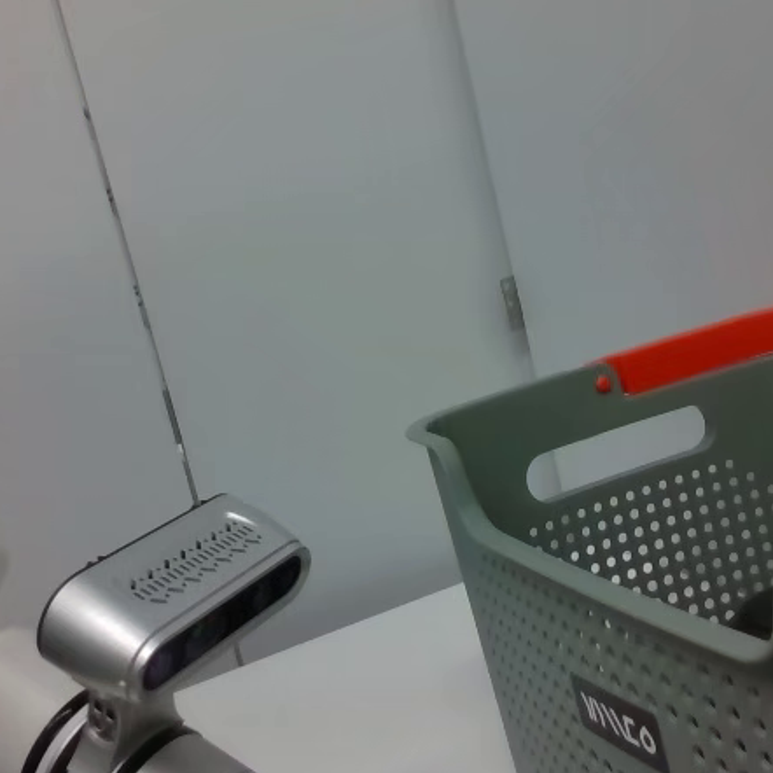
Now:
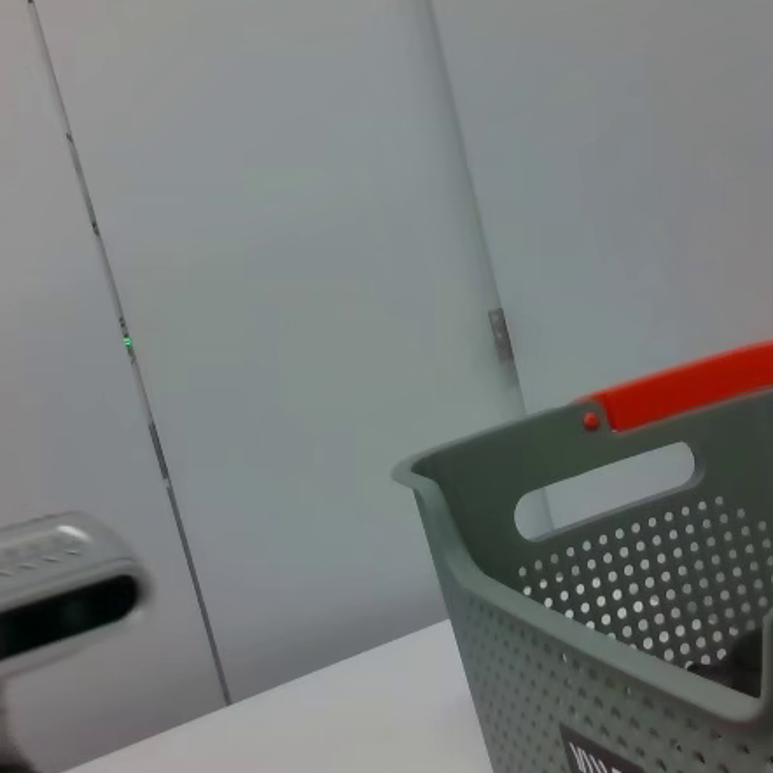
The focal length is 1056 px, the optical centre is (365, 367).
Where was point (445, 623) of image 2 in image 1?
[456, 586]
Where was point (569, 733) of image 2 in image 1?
[580, 683]
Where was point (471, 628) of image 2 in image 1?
[484, 584]
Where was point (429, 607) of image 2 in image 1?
[439, 571]
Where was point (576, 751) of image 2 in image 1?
[587, 700]
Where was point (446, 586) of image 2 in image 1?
[459, 543]
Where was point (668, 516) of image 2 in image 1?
[679, 479]
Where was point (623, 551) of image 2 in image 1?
[633, 513]
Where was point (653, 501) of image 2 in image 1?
[663, 463]
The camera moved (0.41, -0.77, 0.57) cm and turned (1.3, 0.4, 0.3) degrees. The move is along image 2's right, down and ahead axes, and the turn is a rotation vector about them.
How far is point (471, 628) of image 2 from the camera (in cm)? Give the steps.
Match in image 1: (484, 584)
Lens distortion: small
Corrected for the turn = (484, 584) rotated by (-1.3, -0.4, -0.3) degrees = (478, 608)
Shift in y = 608 - 628 = -20 px
Pixels from centre = 608 - 367 = 241 px
Depth = (focal length * move down - pixels from centre * move ahead) / shift = (1056 * (-0.77) - 241 * 0.57) / (-20) = (-813.12 - 137.37) / (-20) = -950.49 / (-20) = 47.5 cm
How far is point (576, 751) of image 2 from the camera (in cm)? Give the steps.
Match in image 1: (587, 700)
Lens distortion: small
Corrected for the turn = (587, 700) rotated by (-1.3, -0.4, -0.3) degrees = (583, 725)
Shift in y = 725 - 751 = -26 px
Pixels from centre = 725 - 367 = 358 px
Depth = (focal length * move down - pixels from centre * move ahead) / shift = (1056 * (-0.77) - 358 * 0.57) / (-26) = (-813.12 - 204.06) / (-26) = -1017.18 / (-26) = 39.1 cm
